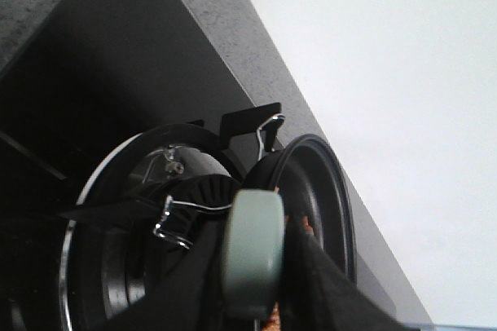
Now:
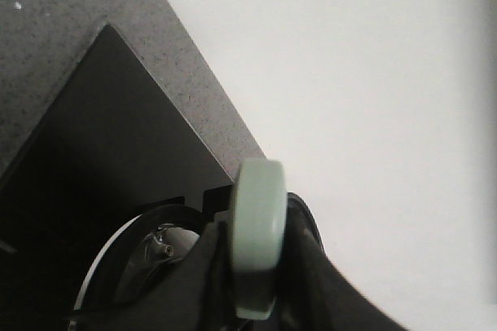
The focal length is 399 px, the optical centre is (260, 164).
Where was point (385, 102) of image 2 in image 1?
[436, 32]
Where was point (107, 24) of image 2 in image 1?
out of view
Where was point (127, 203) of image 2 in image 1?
[138, 117]
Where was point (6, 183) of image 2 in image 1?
[6, 78]
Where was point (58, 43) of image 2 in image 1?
out of view
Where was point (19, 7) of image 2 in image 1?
out of view
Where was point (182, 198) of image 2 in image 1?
[200, 121]
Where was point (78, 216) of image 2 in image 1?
[83, 122]
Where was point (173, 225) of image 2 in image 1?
[185, 145]
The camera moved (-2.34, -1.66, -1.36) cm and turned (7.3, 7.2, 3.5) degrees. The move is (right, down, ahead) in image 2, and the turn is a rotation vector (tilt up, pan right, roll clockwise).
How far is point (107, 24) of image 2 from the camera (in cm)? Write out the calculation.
Same point in image 1: out of view, so can't triangulate
Depth by eye: about 27.6 cm
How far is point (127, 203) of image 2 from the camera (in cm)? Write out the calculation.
Same point in image 1: (138, 117)
Lens distortion: small
Corrected for the turn = (138, 117) rotated by (-7.3, -7.2, -3.5) degrees = (80, 176)
Shift in x = 80 - 127 = -47 px
Pixels from centre = 80 - 260 = -180 px
Depth = (focal length * move right - pixels from centre * move ahead) / shift = (399 * (-2.34) - (-180) * (-1.36)) / (-47) = (-933.66 - 244.8) / (-47) = -1178.46 / (-47) = 25.1 cm
